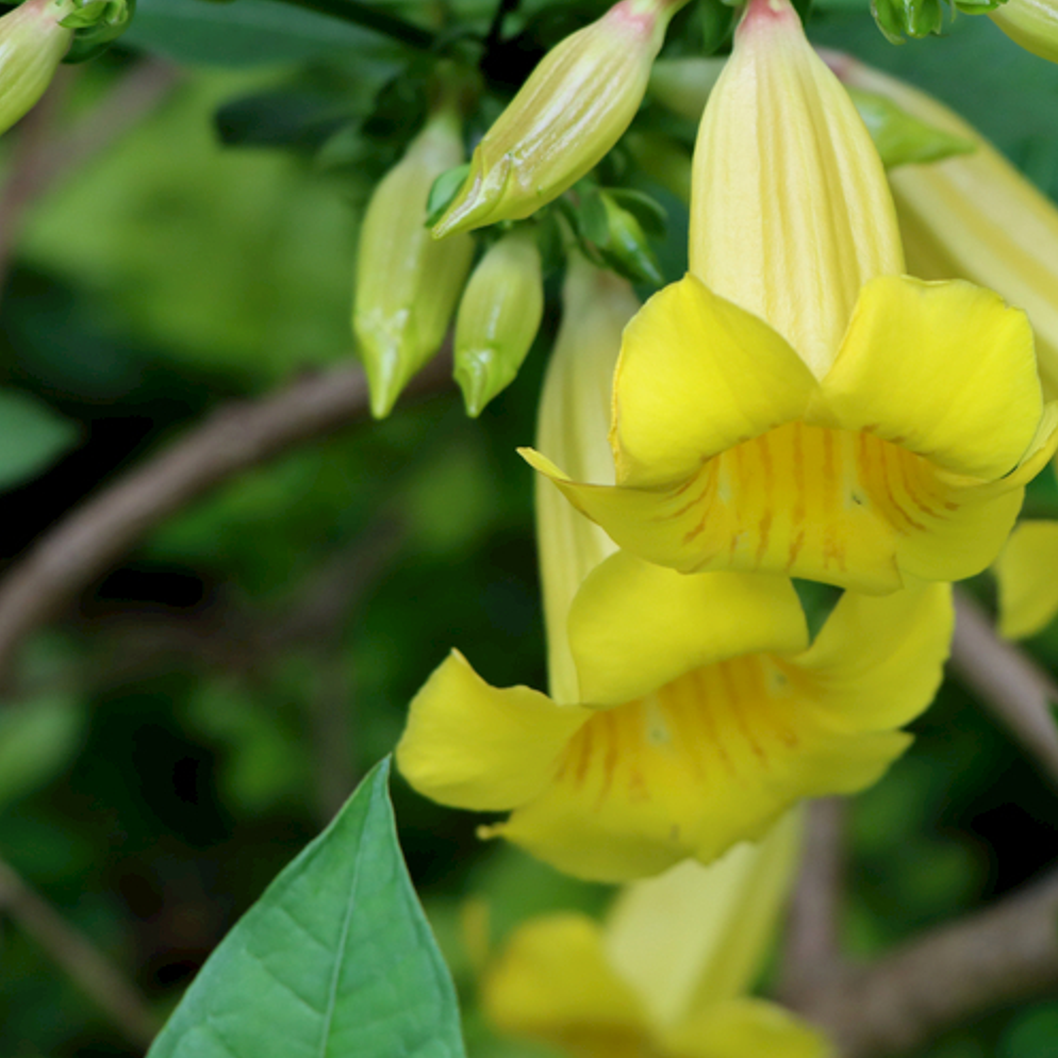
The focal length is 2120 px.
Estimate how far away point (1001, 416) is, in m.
0.132
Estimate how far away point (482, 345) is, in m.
0.150
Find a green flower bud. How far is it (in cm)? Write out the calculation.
Position in the image: (407, 265)
Edge pixels: (382, 416), (433, 113)
Span in the image = sqrt((433 - 382)**2 + (416 - 113)**2) = 307 px
Actual span ~ 2.2 cm
Depth = focal length * actual span / span in the image = 2120 * 2.2 / 307 = 15.2 cm
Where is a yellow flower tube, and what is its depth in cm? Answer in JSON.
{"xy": [807, 352], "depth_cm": 14.4}
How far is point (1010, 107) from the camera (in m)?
0.199
